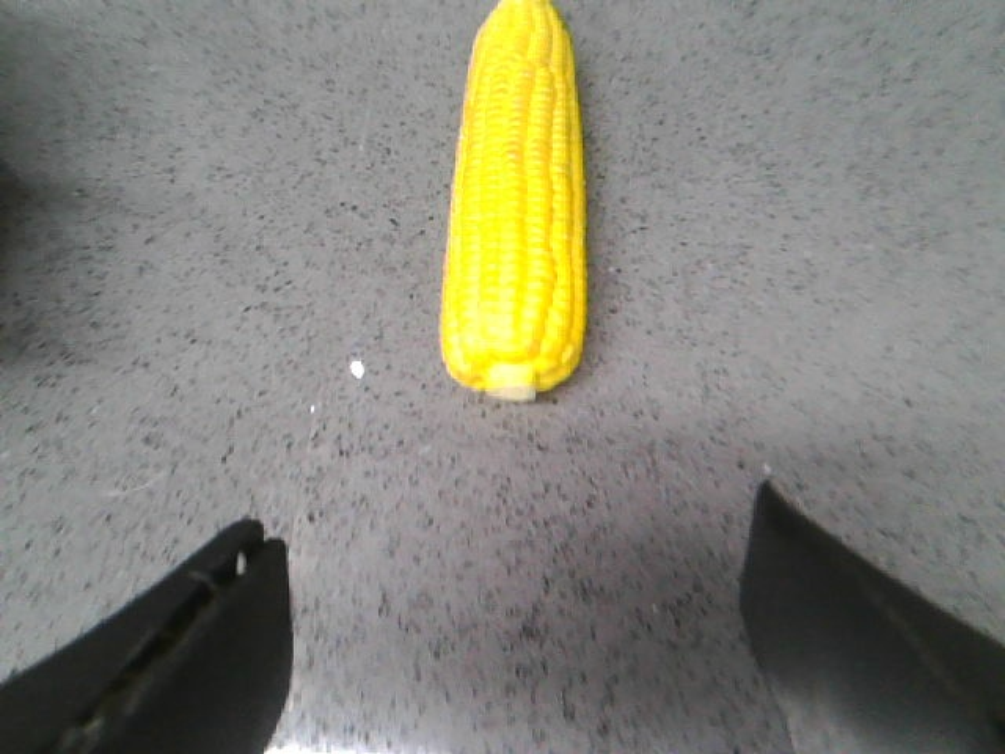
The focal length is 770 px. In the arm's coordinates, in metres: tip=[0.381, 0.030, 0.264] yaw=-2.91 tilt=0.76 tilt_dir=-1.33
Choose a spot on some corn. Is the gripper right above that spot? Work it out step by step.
Corn: at (514, 270)
Going straight down, the gripper lands at: (524, 634)
Error right in the picture: about 0.001 m
Error up in the picture: about 0.109 m
Picture right, in the arm's axes = (cos(yaw), sin(yaw)) = (cos(-2.91), sin(-2.91)) = (-0.973, -0.230)
Picture up, in the arm's axes = (-sin(yaw), cos(yaw)) = (0.230, -0.973)
Move = error right * picture right + error up * picture up = 0.001 * (-0.973, -0.230) + 0.109 * (0.230, -0.973) = (0.024, -0.106) m
Target = tip + move = (0.381, 0.030) + (0.024, -0.106) = (0.405, -0.076) m
Distance to move = sqrt(0.024^2 + (-0.106)^2) = 0.109 m
Lined up (within 0.02 m)? 0.109 >= 0.02, so no
